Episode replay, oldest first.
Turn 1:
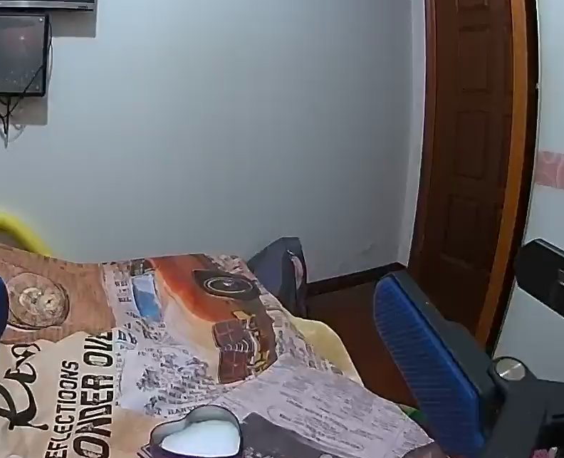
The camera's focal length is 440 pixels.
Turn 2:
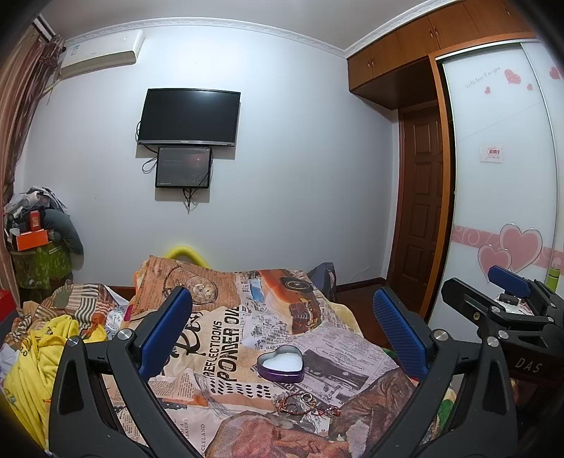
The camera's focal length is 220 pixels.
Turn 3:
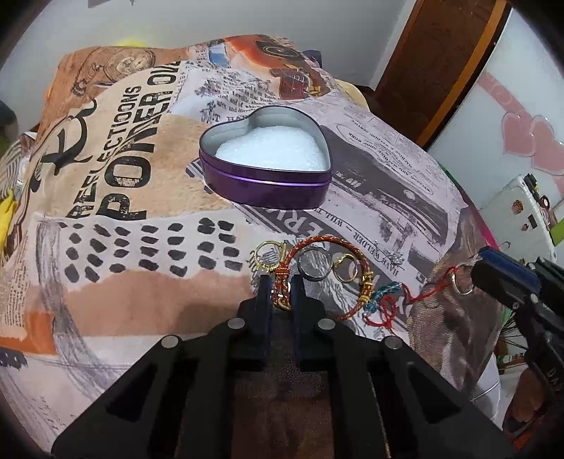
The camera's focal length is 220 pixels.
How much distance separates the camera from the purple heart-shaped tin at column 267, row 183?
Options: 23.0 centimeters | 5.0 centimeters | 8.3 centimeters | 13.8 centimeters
13.8 centimeters

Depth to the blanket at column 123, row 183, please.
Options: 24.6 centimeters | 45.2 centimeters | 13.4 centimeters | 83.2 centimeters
13.4 centimeters

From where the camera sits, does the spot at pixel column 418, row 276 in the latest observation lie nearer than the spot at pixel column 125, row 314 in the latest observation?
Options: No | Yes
No

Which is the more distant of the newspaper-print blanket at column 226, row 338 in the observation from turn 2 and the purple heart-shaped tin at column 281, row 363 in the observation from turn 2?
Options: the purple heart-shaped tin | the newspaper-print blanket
the newspaper-print blanket

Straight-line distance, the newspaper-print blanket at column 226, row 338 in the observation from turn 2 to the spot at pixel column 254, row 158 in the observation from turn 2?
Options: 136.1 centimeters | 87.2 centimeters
136.1 centimeters

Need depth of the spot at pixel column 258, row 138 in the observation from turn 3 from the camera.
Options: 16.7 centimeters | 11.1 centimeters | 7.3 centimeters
16.7 centimeters

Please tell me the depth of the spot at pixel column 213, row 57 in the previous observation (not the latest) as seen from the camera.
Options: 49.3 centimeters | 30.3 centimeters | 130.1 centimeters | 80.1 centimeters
130.1 centimeters

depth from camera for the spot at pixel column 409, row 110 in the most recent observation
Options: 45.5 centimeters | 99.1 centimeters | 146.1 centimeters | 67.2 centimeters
146.1 centimeters

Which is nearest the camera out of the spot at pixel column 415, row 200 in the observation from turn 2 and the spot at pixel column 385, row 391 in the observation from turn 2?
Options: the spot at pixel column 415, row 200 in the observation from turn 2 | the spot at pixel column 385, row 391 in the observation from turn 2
the spot at pixel column 385, row 391 in the observation from turn 2

